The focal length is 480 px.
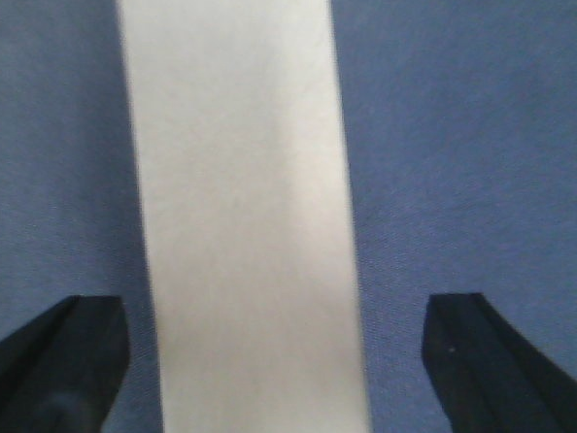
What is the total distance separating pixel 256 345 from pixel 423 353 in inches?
1.47

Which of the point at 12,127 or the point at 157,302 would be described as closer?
the point at 157,302

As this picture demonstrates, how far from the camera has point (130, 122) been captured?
0.274 metres

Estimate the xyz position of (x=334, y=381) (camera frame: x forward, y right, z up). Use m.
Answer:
(0.115, 0.011, -0.038)

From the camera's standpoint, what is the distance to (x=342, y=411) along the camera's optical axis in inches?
4.54

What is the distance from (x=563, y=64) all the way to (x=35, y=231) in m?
0.320

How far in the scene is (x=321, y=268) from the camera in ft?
0.381

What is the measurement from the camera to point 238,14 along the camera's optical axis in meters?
0.129

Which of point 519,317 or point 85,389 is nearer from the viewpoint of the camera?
point 85,389

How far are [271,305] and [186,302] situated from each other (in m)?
0.020

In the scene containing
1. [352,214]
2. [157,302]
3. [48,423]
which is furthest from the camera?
[352,214]

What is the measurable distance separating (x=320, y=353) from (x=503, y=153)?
0.708 feet

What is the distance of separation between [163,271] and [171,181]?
22 millimetres

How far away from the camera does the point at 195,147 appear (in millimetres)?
116

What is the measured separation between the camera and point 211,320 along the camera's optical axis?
114mm

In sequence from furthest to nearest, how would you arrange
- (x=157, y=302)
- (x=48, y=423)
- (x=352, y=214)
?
(x=352, y=214) → (x=157, y=302) → (x=48, y=423)

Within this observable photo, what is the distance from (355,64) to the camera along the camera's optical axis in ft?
0.922

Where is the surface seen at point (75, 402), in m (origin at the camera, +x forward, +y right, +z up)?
(0.080, -0.035, -0.030)

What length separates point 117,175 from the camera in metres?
0.274

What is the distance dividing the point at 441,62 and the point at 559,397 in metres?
0.242

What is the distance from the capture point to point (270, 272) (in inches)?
4.52

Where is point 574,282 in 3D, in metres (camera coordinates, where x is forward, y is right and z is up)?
(0.283, 0.161, -0.037)

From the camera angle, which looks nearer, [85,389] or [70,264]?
[85,389]
